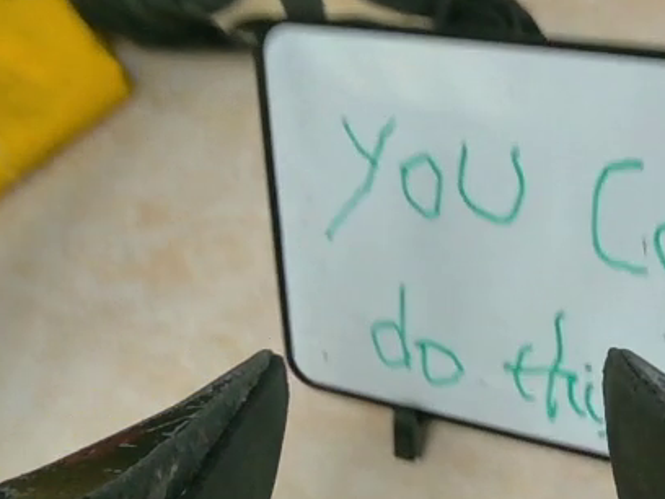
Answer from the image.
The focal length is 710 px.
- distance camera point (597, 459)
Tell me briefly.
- The camera is 35 cm from point (597, 459).
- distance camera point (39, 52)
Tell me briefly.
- The camera is 61 cm from point (39, 52).
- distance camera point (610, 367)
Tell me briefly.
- The camera is 14 cm from point (610, 367).
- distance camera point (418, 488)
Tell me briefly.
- The camera is 40 cm from point (418, 488).
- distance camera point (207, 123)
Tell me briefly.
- The camera is 58 cm from point (207, 123).
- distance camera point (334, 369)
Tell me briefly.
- The camera is 41 cm from point (334, 369).
